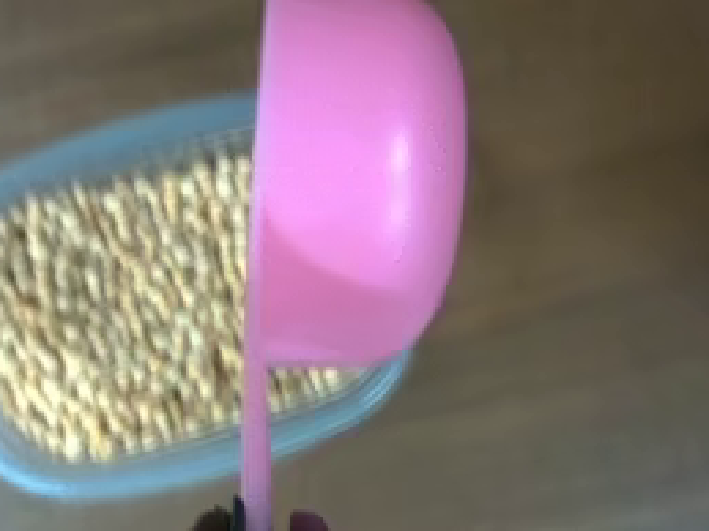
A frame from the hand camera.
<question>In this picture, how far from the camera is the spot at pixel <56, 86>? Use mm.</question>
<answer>around 369 mm</answer>
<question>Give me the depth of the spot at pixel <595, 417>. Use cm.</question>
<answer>around 37.2 cm</answer>
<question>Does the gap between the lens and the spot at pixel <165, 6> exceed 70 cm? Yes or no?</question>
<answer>no</answer>
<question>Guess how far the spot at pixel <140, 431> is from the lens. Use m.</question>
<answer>around 0.299 m</answer>
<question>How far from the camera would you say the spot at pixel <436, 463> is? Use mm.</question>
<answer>around 366 mm</answer>
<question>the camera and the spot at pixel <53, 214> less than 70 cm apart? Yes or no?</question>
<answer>yes</answer>
